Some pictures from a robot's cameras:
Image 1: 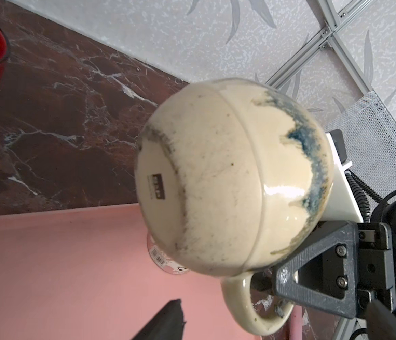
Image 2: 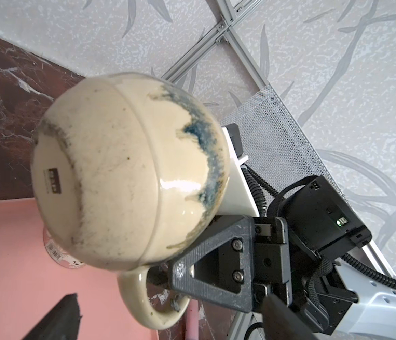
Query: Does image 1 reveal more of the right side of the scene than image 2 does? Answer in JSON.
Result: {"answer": "no"}
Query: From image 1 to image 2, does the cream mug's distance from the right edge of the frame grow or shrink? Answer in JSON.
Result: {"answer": "grow"}
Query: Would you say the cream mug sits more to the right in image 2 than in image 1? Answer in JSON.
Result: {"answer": "no"}
